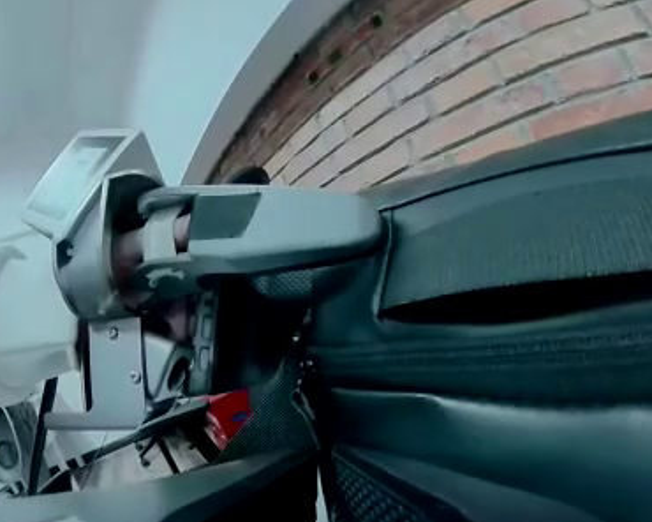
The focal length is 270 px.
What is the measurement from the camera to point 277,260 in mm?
112

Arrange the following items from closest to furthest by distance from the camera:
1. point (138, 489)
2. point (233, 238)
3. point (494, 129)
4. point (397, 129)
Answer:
point (138, 489) → point (233, 238) → point (494, 129) → point (397, 129)

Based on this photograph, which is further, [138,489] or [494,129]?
[494,129]

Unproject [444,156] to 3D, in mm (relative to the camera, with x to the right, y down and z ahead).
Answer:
(205, -190, 445)

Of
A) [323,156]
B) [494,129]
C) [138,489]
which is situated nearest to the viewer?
[138,489]

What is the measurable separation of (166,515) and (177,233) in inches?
4.25

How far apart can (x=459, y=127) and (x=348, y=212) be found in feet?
1.404

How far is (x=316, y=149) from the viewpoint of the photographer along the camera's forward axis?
0.661m

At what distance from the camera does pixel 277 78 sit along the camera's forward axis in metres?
0.683

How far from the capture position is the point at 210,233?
0.364 ft

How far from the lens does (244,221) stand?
0.113 m

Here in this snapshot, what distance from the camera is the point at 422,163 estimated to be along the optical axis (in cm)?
47.9

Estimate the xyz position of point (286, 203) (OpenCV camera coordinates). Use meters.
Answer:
(-0.017, -0.025, 0.116)

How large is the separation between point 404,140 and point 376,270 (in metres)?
0.465

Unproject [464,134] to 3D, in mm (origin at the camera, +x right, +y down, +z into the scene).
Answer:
(229, -221, 415)

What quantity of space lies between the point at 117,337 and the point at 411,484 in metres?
0.149

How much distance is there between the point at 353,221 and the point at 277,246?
3.4 centimetres

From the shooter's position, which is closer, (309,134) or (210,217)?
(210,217)

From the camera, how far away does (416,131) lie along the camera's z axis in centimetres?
47.6

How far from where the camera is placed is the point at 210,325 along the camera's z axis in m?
0.128

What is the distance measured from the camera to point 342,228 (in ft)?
0.374

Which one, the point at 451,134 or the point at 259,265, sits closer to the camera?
the point at 259,265

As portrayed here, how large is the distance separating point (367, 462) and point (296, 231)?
0.090m
